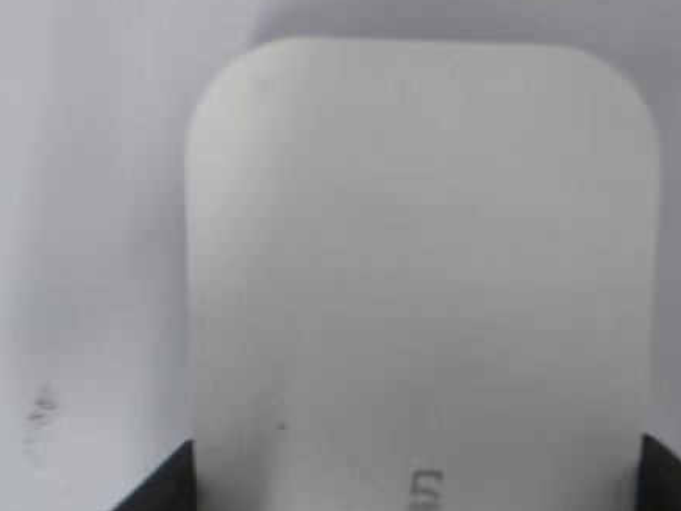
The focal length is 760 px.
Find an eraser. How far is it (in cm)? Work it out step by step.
Pixel: (422, 293)
Edges: (192, 383), (647, 383)
Apparent size = 647 - 192 = 455 px
Actual size: about 6.3 cm
Distance from the camera = focal length * actual size / apparent size = 760 * 6.3 / 455 = 10.5 cm
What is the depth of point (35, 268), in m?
0.128
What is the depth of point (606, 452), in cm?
10.9
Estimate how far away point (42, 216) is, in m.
0.126
